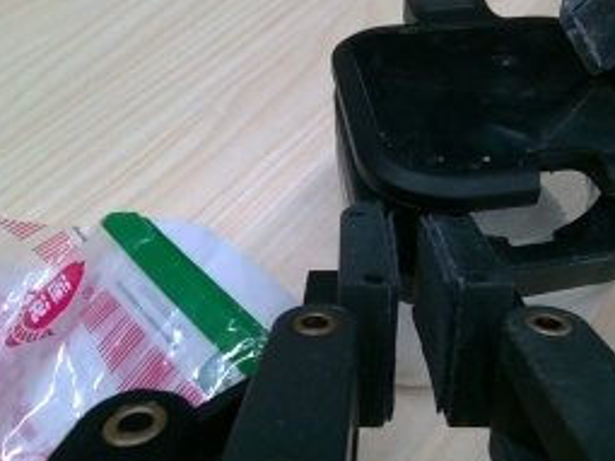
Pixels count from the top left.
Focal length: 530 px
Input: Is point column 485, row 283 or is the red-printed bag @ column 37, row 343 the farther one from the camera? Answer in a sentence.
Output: The red-printed bag @ column 37, row 343, it's more distant.
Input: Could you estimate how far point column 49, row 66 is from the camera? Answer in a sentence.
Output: The camera is 285mm from point column 49, row 66.
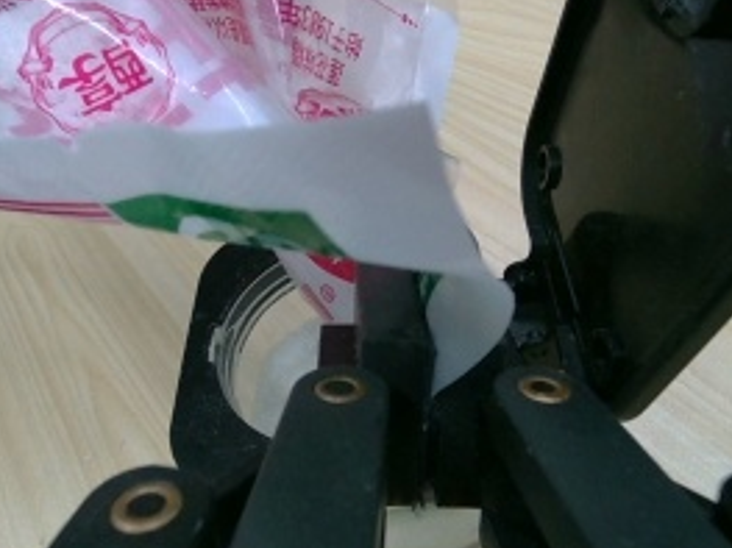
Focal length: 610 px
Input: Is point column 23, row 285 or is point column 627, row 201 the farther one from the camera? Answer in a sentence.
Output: Point column 23, row 285, it's more distant.
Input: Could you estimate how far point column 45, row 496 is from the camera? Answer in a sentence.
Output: The camera is 220mm from point column 45, row 496.
